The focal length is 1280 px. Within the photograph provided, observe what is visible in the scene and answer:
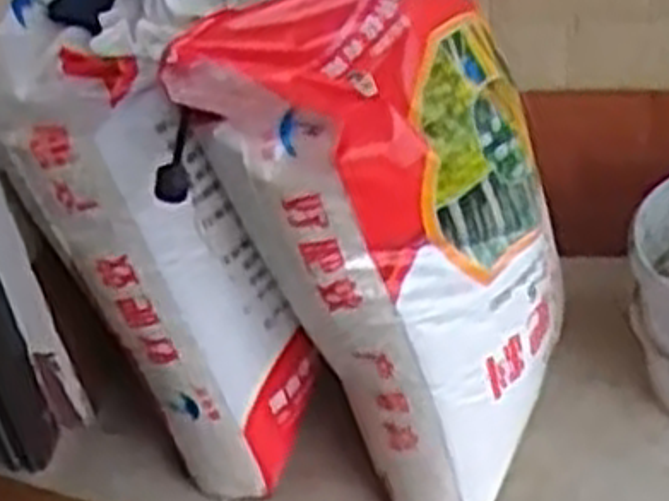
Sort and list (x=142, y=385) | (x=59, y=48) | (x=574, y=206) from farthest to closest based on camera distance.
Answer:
(x=574, y=206), (x=142, y=385), (x=59, y=48)

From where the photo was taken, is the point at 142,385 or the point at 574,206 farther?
the point at 574,206

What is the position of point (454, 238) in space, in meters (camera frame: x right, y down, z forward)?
(0.126, -0.013, 1.341)

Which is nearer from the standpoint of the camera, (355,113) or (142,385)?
(355,113)

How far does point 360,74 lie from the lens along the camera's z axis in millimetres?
1279

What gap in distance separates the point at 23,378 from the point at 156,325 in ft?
0.962

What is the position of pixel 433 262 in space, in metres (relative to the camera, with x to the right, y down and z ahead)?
(0.104, 0.013, 1.342)

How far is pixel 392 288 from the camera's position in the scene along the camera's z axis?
134.6 centimetres

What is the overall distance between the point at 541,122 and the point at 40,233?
2.137ft

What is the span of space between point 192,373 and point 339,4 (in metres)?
0.460

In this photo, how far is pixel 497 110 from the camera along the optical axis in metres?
1.344

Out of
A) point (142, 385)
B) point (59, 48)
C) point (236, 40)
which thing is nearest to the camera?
point (236, 40)

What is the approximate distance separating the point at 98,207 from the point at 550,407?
0.621 m

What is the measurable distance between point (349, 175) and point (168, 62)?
0.215m

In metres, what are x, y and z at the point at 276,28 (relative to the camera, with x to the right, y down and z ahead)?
(-0.056, -0.212, 1.218)

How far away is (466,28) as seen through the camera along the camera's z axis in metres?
1.327

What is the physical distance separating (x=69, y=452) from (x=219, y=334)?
322 mm

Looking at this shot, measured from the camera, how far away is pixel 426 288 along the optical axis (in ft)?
4.444

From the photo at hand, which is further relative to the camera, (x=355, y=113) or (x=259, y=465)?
(x=259, y=465)

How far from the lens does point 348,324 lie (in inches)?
53.88

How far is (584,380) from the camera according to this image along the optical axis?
1648mm

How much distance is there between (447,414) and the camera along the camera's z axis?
1412 mm

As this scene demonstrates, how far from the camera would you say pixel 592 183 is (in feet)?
5.593
